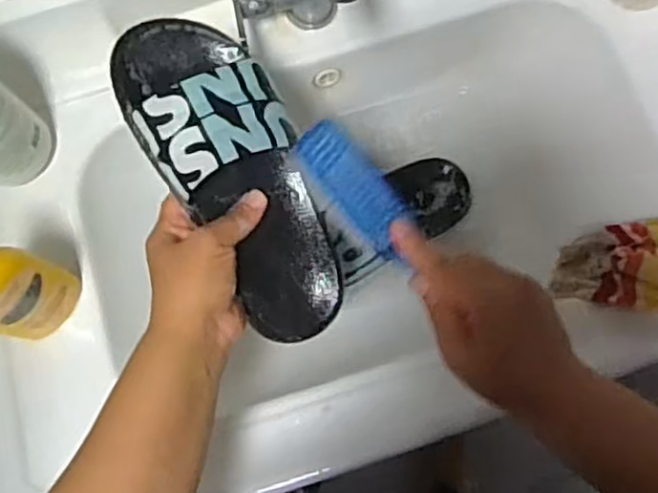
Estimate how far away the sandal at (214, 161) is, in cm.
49.1
